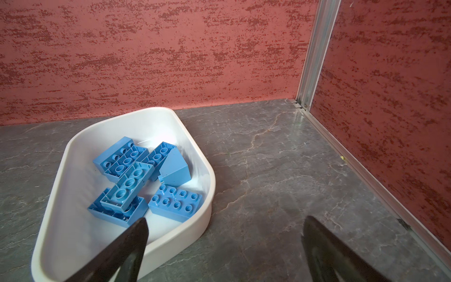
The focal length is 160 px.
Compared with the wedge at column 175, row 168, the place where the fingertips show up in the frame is lower.
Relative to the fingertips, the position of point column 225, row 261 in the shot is lower.
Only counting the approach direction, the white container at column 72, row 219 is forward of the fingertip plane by 0.054 m.
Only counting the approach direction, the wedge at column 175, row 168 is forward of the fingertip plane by 0.125 m.
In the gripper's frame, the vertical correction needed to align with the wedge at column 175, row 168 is 0.054 m down.
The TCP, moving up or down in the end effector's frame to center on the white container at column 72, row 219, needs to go 0.064 m down.
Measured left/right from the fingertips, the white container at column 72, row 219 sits 0.160 m to the left.
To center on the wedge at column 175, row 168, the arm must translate left.
